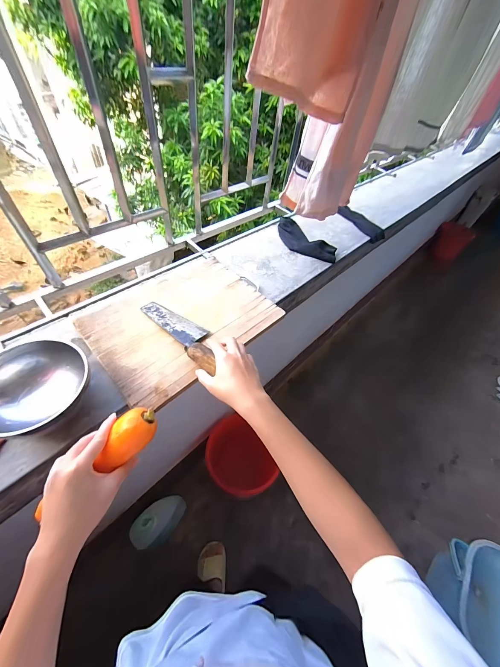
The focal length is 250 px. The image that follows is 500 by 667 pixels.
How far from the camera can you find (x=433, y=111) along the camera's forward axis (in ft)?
2.327

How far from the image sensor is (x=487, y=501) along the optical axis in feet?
4.102

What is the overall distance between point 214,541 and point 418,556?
863 millimetres

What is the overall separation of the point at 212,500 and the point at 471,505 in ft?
4.130

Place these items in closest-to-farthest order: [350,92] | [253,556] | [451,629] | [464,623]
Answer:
[451,629] < [350,92] < [464,623] < [253,556]

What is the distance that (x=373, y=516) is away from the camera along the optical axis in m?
0.280

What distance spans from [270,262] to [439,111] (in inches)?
25.81

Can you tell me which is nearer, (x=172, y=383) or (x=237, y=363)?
(x=237, y=363)

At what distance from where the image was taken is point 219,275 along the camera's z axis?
675 millimetres

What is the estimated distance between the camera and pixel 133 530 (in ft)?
3.017

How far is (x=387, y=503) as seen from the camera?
1.200 metres

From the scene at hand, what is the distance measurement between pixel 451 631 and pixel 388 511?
1.253 metres

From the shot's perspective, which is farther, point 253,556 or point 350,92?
point 253,556

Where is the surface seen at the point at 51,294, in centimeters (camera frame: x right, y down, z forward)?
(-47.4, -9.2, 60.8)

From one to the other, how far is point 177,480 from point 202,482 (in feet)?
0.390

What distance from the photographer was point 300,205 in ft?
1.757

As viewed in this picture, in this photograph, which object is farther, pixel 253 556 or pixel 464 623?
pixel 253 556

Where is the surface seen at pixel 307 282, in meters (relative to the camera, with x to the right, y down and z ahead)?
(0.165, -0.146, 0.727)

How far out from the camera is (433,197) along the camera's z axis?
4.040ft

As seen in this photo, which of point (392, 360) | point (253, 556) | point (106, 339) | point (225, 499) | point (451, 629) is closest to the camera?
point (451, 629)

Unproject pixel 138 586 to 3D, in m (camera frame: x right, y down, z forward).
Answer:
(-0.453, 1.024, 1.030)

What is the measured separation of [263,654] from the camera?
0.283 metres

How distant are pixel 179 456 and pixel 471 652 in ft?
3.684
